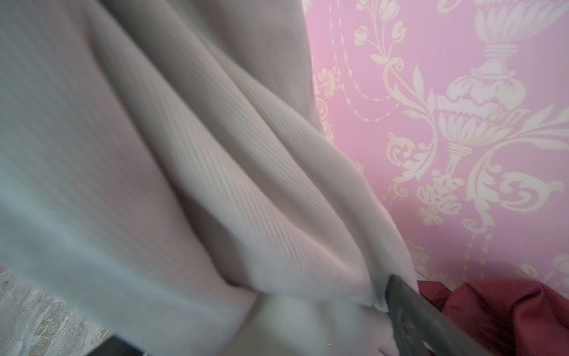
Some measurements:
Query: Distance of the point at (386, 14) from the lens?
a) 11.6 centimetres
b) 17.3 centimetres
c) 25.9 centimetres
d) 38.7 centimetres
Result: c)
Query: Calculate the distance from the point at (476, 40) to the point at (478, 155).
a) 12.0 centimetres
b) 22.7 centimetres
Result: a)
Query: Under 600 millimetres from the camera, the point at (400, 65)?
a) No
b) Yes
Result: b)
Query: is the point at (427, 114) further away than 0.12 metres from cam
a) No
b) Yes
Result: b)
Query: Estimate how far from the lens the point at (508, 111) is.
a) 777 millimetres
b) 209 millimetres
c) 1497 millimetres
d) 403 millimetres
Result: b)
